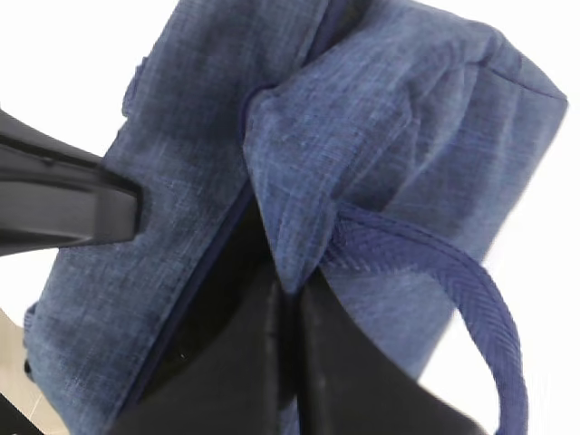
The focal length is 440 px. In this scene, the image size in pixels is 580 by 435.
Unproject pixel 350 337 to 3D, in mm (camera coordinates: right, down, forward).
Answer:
(11, 25, 82)

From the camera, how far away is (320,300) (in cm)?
9.5

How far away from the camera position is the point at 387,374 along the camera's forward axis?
0.070 m

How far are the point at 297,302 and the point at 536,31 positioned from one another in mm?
298

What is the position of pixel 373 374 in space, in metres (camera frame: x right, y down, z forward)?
(0.013, 0.027, 0.070)

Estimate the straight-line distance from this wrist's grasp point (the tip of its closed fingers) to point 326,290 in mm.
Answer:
23

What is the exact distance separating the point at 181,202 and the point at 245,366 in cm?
5.7

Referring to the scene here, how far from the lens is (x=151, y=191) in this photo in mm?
117

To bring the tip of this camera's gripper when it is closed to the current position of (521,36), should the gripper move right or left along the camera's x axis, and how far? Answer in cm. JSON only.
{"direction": "right", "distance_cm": 16.0}

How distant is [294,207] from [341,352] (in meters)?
0.038

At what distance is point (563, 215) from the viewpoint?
11.21 inches

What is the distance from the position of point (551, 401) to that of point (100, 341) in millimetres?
277

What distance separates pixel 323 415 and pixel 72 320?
0.277 feet

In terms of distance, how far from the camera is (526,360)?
28.5 cm

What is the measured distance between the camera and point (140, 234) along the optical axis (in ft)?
0.386

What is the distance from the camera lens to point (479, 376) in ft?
0.971

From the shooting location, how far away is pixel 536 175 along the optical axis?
0.294 m

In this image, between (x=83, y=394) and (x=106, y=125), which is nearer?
(x=83, y=394)

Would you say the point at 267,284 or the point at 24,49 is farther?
the point at 24,49

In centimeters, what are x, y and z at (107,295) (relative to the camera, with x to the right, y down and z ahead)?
(-4.8, 2.5, 11.7)

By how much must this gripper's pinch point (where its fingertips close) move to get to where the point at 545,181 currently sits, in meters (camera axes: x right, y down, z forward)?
(0.166, -0.038, 0.171)

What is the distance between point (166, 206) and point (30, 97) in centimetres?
48.5

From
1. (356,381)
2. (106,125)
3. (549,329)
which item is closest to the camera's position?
(356,381)

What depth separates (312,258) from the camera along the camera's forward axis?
10.5cm

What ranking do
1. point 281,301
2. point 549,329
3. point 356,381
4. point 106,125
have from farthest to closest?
point 106,125 → point 549,329 → point 281,301 → point 356,381

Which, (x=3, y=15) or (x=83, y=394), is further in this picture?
(x=3, y=15)

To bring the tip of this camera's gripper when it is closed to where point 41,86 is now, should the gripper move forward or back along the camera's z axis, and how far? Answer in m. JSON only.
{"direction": "forward", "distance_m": 0.379}
